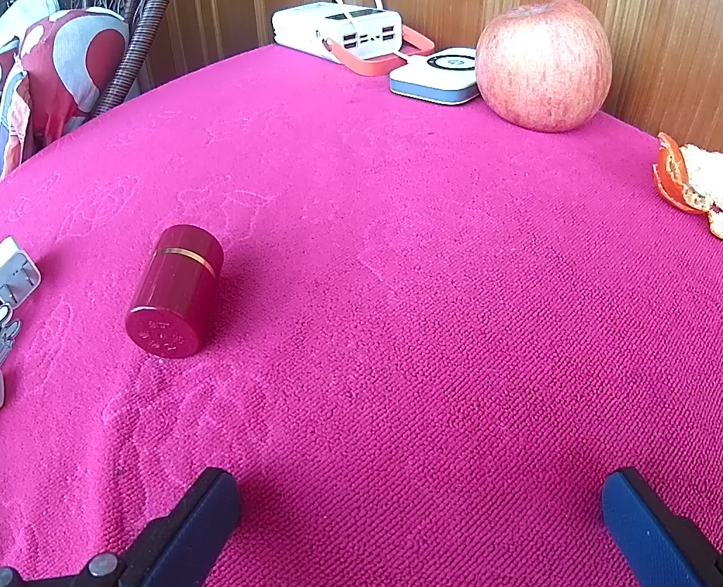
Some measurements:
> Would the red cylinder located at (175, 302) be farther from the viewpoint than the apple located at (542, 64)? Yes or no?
no
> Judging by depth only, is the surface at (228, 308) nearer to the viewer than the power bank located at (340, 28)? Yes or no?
yes
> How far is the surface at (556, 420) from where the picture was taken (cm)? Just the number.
11.2
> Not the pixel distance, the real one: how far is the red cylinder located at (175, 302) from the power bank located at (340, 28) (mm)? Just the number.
292
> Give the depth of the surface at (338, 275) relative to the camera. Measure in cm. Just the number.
16.1
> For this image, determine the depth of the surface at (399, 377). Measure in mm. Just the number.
129
